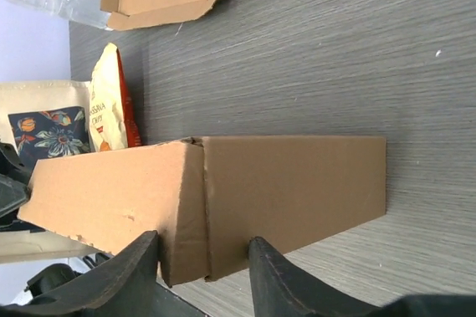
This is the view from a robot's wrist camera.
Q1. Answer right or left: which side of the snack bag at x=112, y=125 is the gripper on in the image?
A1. right

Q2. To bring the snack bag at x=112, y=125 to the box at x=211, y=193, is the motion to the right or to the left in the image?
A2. right

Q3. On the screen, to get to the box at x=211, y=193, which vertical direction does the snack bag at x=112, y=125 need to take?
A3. down

